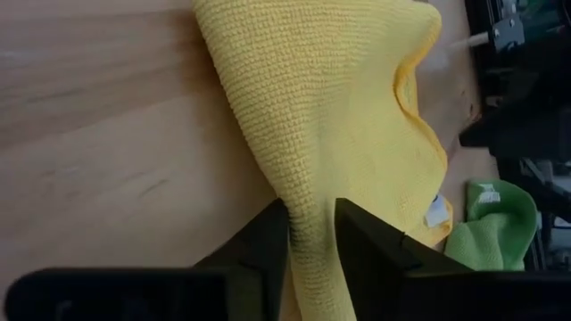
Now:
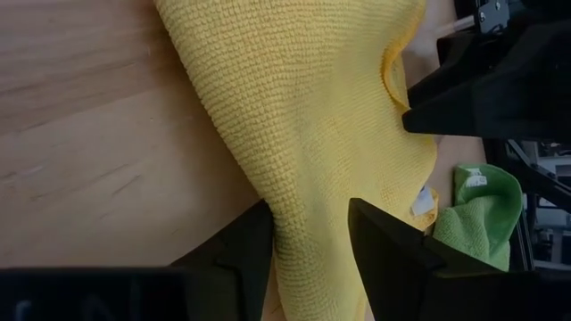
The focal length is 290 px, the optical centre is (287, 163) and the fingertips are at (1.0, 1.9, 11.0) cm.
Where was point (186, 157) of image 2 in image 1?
[208, 162]
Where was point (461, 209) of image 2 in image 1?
[474, 225]
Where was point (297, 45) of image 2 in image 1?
[324, 58]
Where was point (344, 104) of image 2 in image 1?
[361, 115]
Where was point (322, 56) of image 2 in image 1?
[346, 69]
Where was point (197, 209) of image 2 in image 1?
[217, 212]
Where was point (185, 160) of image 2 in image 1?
[207, 164]
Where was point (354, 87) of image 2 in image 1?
[371, 101]
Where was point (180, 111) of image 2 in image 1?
[207, 117]
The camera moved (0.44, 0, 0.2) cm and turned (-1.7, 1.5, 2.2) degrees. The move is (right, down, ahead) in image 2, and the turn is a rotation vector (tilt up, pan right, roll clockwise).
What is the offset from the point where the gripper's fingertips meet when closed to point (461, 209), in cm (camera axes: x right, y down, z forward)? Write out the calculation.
Same point in image 1: (474, 225)
Lens distortion: small
With the camera's turn undone = (474, 225) rotated by (1.7, -1.5, -2.2) degrees = (464, 208)
Disparity in x = 464 - 461 = 3 px, too small to triangulate
Depth by eye ≈ 25.5 cm
Right of the camera ≈ 15.5 cm
Down from the camera ≈ 4.0 cm
From the fingertips = (right, down, depth) - fingertips = (15.5, 4.0, 25.5) - (1.0, 1.9, 11.0) = (14.5, 2.1, 14.5) cm
Is that point where the fingertips would close? no
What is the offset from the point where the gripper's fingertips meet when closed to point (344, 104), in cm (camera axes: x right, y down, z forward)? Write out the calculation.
Same point in image 1: (361, 115)
Lens distortion: small
With the camera's turn undone = (361, 115) rotated by (1.7, -1.5, -2.2) degrees = (351, 104)
Disparity in x = 351 - 344 = 7 px, too small to triangulate
Depth by eye ≈ 13.8 cm
Right of the camera = (x - centre x) × depth / focal length = (344 - 287) × 13.8 / 290 = 2.7 cm
Down from the camera = (y - centre y) × depth / focal length = (104 - 163) × 13.8 / 290 = -2.8 cm
From the fingertips = (right, down, depth) - fingertips = (2.7, -2.8, 13.8) - (1.0, 1.9, 11.0) = (1.7, -4.7, 2.8) cm
Is that point where the fingertips would close? no
